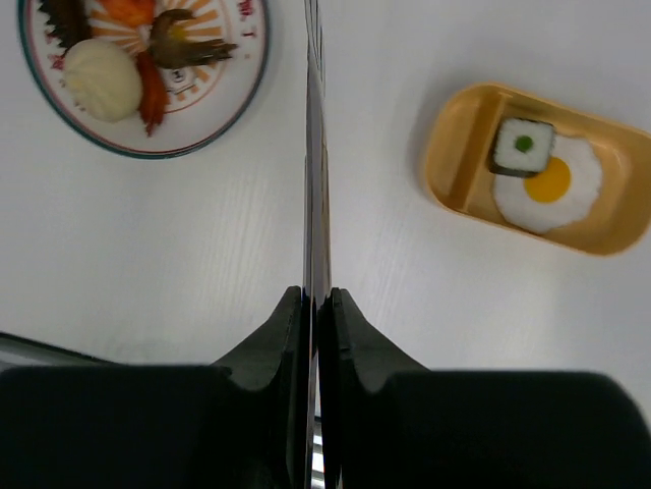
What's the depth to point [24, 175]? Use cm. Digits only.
35.4

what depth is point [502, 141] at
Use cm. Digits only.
31.4

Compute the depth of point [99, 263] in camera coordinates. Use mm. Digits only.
367

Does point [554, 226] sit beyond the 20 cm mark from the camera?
yes

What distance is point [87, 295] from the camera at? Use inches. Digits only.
14.7

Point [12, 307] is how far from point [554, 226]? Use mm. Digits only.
507

